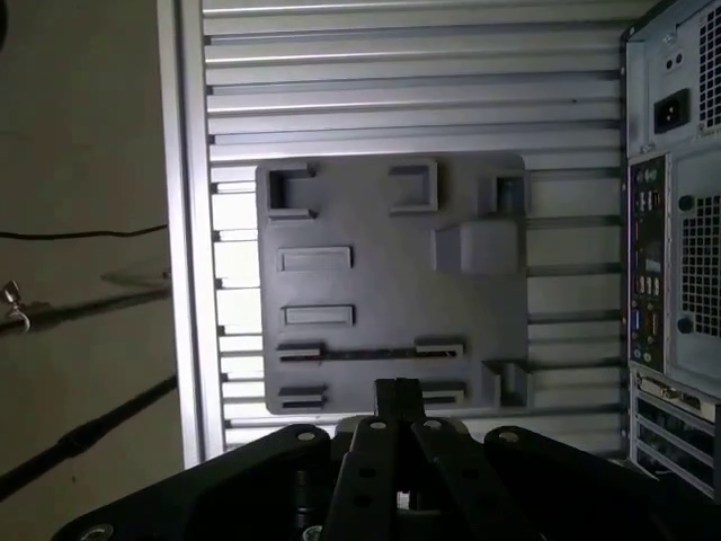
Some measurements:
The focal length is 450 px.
Compare the surface at (x=397, y=117) with the surface at (x=28, y=479): which one is closer to the camera?
A. the surface at (x=28, y=479) B. the surface at (x=397, y=117)
-> B
What's the camera depth reading for the surface at (x=407, y=156)?
A. 18.0 centimeters B. 9.0 centimeters C. 72.7 centimeters D. 36.2 centimeters
-> D
Please determine how far apart the surface at (x=610, y=409) and the surface at (x=397, y=117) are.
A. 15.1 centimeters B. 60.8 centimeters C. 30.3 centimeters
-> C
What distance separates the surface at (x=459, y=154) from the camera?
A. 73.5 centimeters B. 35.8 centimeters C. 51.3 centimeters D. 25.0 centimeters
-> B
Report the depth value at the surface at (x=610, y=409).
A. 57.8 centimeters B. 37.4 centimeters
-> B
How far off is the surface at (x=578, y=157) from whoever took this picture?
A. 19.6 centimeters B. 36.2 centimeters
-> B
